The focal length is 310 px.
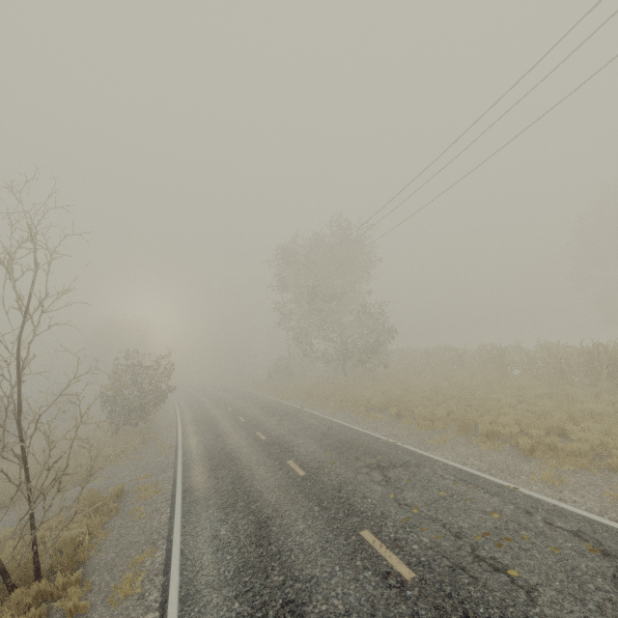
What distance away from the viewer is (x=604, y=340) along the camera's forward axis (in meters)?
26.7

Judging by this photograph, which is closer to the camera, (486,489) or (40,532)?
(486,489)

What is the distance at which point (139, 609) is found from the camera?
18.8ft

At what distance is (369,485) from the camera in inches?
321

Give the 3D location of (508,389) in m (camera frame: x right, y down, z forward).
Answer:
(9.53, 3.85, 14.77)

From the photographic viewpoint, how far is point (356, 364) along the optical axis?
2514 centimetres

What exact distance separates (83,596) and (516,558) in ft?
27.4

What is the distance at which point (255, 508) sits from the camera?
26.6ft

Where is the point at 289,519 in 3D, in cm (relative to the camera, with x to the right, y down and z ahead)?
(-46, 495, 725)

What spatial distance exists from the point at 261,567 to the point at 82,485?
450cm

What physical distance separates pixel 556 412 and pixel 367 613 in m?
10.1

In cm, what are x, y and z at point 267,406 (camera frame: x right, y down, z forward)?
(-296, 700, 2230)

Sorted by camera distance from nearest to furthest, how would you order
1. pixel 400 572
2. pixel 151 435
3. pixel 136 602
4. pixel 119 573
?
pixel 400 572
pixel 136 602
pixel 119 573
pixel 151 435

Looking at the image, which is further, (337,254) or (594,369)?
(337,254)

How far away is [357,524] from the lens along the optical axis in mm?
6551

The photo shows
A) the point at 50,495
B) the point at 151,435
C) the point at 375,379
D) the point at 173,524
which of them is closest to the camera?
the point at 173,524

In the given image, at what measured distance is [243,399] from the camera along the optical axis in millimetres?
27609

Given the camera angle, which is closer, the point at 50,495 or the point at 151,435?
the point at 50,495

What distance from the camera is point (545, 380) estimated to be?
1536 cm

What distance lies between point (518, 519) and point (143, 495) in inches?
441

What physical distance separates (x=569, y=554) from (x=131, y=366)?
951 inches
